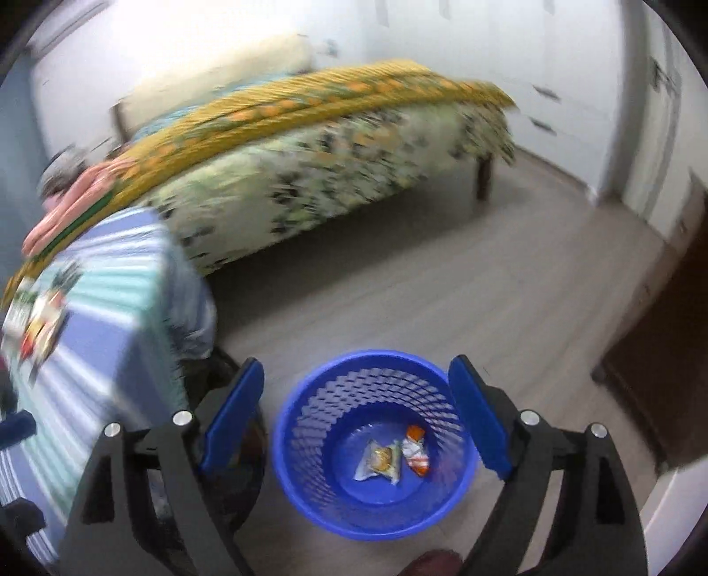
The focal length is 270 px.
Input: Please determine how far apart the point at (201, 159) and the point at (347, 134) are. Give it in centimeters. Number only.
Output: 35.0
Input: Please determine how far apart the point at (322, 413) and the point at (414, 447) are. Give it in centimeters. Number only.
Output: 18.6
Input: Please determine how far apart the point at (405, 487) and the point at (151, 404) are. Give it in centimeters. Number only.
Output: 43.0
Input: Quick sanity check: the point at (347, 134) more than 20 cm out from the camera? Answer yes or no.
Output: Yes
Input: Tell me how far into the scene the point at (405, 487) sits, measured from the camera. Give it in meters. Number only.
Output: 0.397
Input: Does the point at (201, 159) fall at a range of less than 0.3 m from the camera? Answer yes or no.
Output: No
